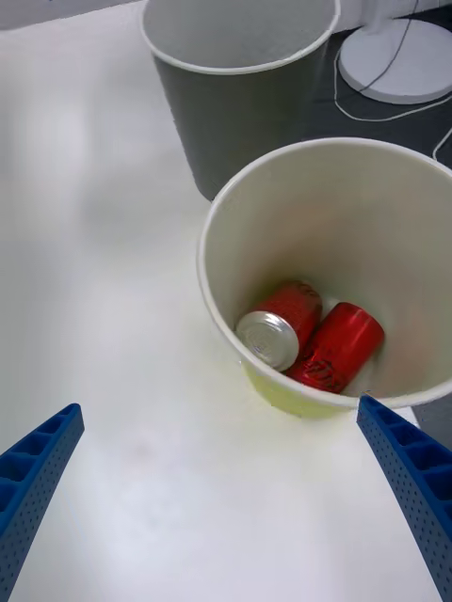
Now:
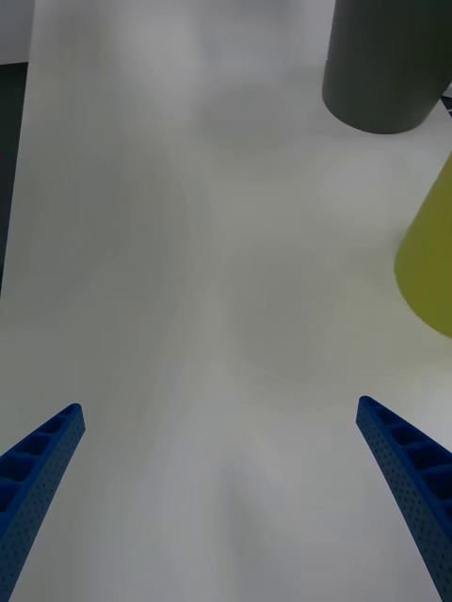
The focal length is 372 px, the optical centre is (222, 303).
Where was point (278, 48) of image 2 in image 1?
[159, 127]
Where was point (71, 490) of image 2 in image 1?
out of view
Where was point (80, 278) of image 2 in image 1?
out of view
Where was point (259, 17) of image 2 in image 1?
[144, 96]
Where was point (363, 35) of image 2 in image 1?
[192, 142]
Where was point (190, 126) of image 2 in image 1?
[74, 222]
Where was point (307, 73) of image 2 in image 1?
[183, 151]
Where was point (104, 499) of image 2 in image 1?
out of view
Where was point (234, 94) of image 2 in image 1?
[115, 183]
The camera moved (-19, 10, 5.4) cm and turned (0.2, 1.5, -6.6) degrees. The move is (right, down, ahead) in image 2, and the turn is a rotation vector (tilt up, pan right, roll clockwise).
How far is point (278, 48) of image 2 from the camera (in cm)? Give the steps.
In image 1: (159, 127)
Lens distortion: too large to triangulate
Depth ~ 61.8 cm
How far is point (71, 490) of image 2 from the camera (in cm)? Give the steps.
In image 1: out of view, so can't triangulate
Depth ~ 32.7 cm
